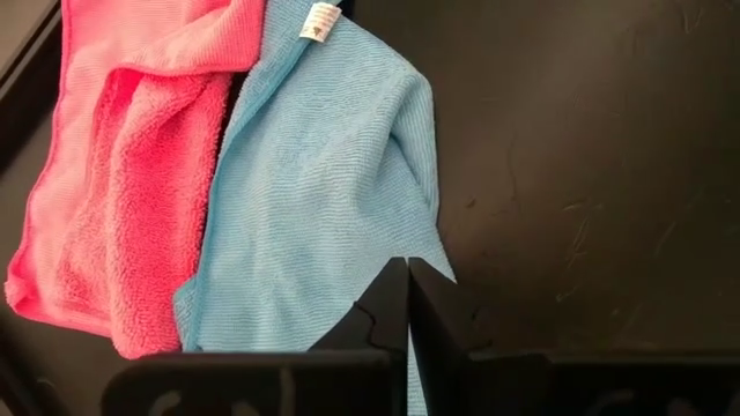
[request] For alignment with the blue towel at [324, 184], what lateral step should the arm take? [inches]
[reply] From here, 1.3 in left.
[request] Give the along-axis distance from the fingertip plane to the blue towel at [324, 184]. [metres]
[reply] Something like 0.081 m.
